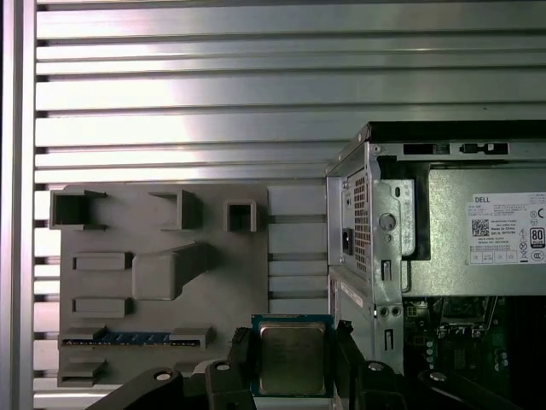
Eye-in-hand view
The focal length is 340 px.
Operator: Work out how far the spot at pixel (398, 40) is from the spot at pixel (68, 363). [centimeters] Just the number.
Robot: 49.1
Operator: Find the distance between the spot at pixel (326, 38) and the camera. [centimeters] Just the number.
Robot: 36.6
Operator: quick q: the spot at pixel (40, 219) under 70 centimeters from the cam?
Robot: yep
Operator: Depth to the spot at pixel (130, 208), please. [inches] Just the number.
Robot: 14.1
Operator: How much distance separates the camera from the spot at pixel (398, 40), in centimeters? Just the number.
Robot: 36.5
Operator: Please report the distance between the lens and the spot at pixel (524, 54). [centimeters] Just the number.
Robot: 36.3
